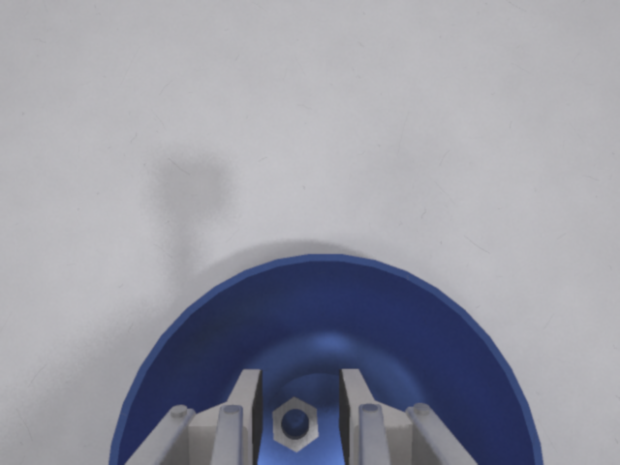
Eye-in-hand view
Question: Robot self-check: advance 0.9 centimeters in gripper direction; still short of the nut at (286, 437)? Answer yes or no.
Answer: yes

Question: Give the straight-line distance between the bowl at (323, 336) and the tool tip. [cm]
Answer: 4.6 centimeters in a straight line.

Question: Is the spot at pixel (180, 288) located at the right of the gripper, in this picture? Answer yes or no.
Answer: no

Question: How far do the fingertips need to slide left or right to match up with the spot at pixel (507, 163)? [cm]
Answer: Looks like 11.7 centimeters to the right.

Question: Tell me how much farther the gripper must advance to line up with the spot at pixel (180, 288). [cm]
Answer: Around 6.4 centimeters forward.

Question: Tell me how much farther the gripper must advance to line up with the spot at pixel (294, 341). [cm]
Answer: The spot at pixel (294, 341): 4.4 centimeters.

